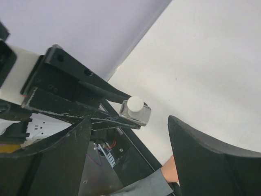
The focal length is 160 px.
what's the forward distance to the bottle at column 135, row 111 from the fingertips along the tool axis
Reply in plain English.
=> The forward offset of the bottle at column 135, row 111 from the gripper's fingertips along the tool axis is 0.016 m.
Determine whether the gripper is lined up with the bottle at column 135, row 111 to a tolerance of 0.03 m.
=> Yes.
